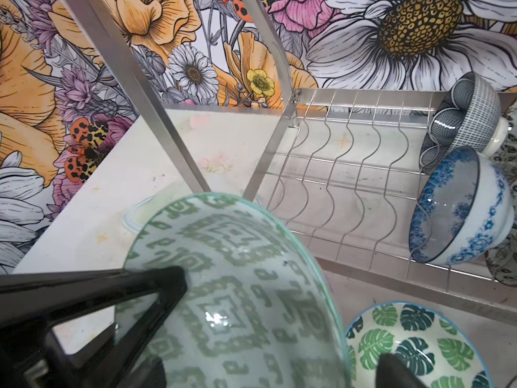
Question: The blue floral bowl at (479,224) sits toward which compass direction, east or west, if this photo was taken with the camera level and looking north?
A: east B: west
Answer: A

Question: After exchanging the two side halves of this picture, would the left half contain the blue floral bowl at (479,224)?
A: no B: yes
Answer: B

